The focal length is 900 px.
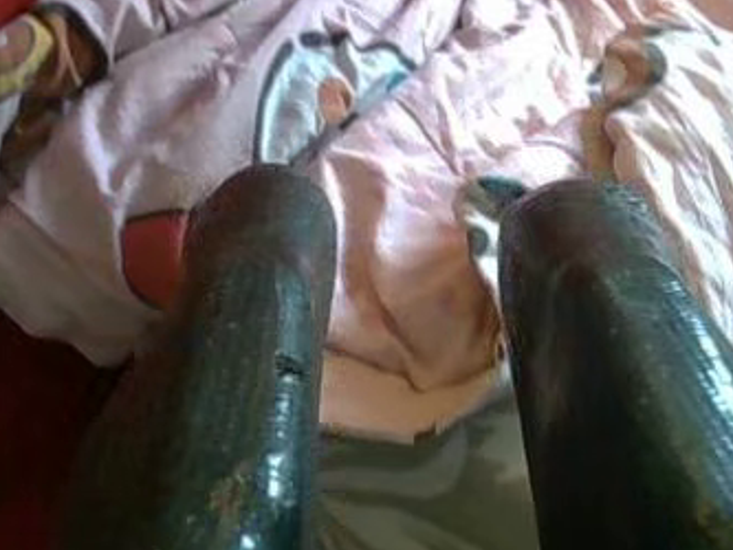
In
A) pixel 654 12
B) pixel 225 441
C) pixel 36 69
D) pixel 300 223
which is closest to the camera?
pixel 225 441

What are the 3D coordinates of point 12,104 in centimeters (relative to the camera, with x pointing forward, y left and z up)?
(45.0, 18.5, 8.8)

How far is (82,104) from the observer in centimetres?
47.5

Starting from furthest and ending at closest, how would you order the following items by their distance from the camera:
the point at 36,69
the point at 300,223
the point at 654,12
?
the point at 654,12
the point at 36,69
the point at 300,223

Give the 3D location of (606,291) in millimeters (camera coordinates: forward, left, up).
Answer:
(74, -19, -1)

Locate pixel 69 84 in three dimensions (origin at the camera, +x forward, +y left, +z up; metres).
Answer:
(0.478, 0.165, 0.104)

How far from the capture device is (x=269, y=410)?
6.4 centimetres

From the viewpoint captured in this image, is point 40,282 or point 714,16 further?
point 714,16

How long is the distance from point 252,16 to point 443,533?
0.321 meters

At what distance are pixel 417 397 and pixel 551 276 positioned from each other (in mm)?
352

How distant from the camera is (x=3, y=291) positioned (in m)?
0.456

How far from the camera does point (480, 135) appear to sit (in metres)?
0.561

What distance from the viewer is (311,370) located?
0.238ft

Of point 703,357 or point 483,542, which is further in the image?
point 483,542

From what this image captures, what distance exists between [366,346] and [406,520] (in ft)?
0.353

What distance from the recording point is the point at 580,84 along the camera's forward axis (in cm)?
64.1

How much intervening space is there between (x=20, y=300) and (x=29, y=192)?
57 millimetres

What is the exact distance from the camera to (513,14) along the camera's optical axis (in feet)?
2.229

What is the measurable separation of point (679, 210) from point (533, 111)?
174mm

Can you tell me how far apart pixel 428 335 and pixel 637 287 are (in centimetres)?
36.8

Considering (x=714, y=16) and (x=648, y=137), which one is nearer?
(x=648, y=137)

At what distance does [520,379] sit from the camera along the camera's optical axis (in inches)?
3.77

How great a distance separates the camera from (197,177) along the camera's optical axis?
0.470 meters
